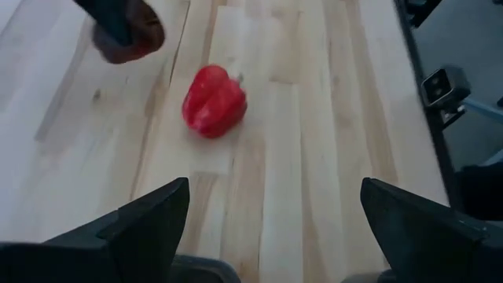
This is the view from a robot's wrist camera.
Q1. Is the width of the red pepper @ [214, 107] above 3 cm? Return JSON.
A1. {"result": true}

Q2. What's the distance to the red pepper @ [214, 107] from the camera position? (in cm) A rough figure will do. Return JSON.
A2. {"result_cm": 27}

